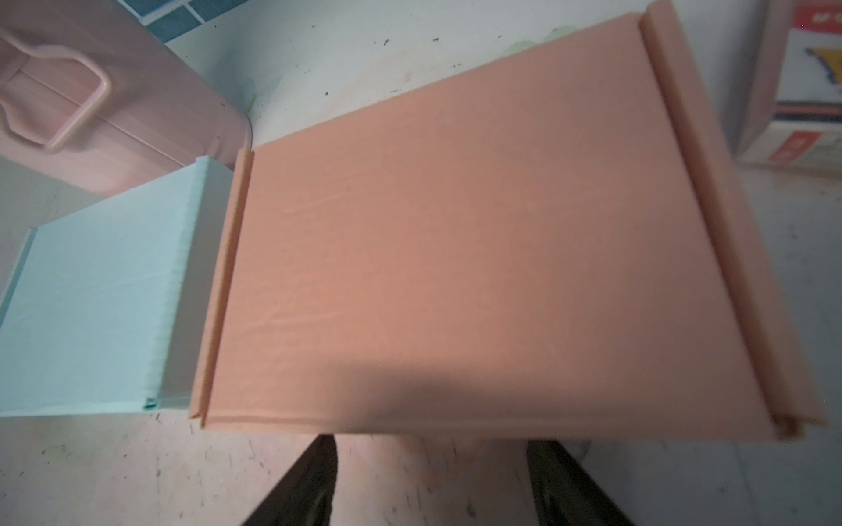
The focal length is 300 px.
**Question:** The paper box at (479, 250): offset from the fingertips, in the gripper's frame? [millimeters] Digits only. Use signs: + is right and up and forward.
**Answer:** [15, 56, 16]

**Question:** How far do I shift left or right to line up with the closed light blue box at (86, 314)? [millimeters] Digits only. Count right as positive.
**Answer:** -159

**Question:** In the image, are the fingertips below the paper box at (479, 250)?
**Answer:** Yep.

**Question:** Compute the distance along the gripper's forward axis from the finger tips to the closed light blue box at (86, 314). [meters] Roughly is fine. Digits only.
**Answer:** 0.06

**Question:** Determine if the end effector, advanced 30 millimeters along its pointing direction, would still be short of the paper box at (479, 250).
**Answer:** Nope.

